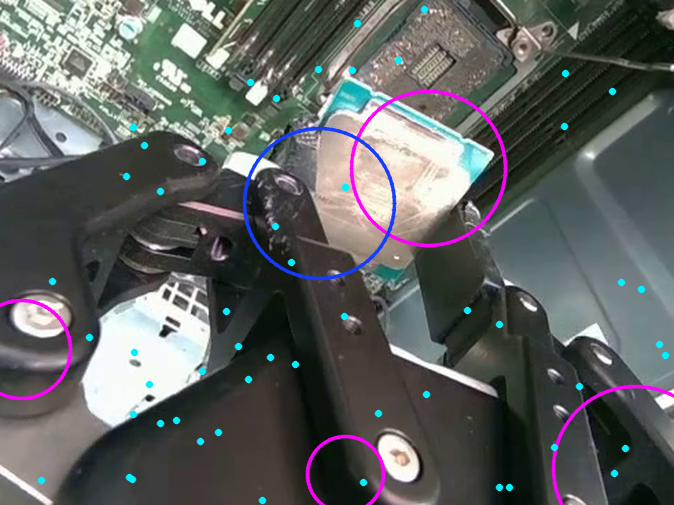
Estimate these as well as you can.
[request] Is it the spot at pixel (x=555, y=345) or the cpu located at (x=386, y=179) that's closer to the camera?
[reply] spot at pixel (x=555, y=345)
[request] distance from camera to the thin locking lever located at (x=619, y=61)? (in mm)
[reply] 250
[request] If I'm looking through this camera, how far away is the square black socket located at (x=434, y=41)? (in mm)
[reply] 248
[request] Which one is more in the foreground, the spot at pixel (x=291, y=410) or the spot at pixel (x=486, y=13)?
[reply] spot at pixel (x=291, y=410)
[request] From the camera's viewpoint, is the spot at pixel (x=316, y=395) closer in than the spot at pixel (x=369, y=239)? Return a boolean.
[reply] true
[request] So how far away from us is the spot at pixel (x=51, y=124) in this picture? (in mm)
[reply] 295
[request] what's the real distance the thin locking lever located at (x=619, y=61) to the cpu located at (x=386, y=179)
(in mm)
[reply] 177
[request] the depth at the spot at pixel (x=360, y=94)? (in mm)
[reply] 131
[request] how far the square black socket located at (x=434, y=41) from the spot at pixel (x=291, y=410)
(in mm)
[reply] 219
